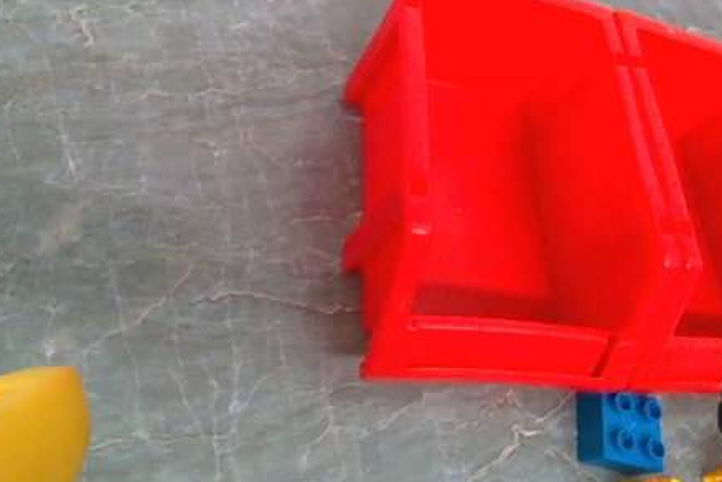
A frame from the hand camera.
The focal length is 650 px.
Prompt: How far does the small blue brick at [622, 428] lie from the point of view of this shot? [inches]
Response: Approx. 11.1in.

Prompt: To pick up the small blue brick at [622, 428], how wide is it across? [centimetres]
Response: Approx. 3.7cm.

